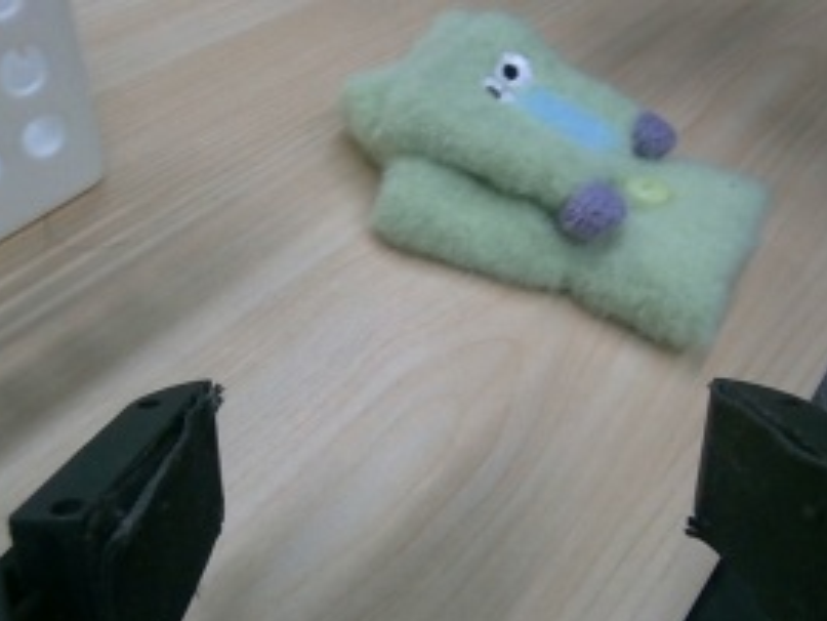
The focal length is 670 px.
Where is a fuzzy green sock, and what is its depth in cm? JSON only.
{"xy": [536, 192], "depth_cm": 15.9}
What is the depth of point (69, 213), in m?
0.155
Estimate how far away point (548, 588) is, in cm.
12.8
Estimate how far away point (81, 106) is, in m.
0.139
